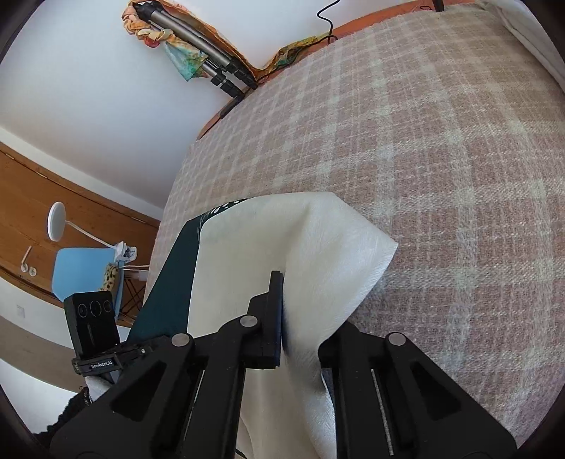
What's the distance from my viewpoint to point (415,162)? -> 101 mm.
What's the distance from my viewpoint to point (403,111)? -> 116 mm.
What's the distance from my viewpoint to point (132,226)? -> 1362 mm.
